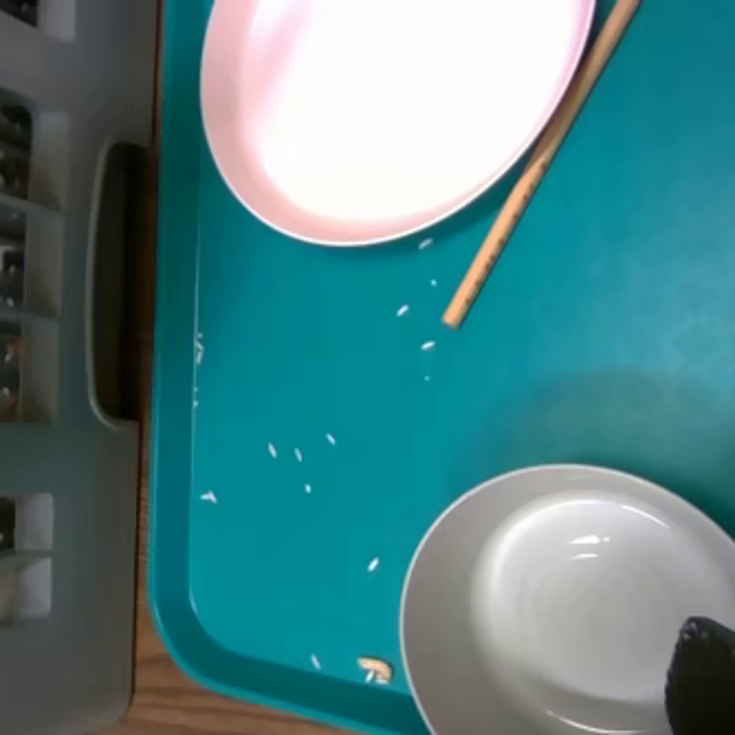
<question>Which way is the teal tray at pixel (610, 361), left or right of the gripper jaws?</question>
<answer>right</answer>
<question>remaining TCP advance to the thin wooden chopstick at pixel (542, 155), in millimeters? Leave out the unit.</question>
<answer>221</answer>
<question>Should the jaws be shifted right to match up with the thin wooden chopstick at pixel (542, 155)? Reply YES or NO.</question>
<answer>YES</answer>
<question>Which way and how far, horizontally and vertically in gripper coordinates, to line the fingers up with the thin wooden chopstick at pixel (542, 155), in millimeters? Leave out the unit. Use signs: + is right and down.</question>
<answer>[84, -40]</answer>
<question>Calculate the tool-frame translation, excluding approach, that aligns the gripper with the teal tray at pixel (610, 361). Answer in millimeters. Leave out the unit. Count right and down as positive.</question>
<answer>[106, 29]</answer>
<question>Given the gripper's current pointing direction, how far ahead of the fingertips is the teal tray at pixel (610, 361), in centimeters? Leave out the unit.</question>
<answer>17.7</answer>
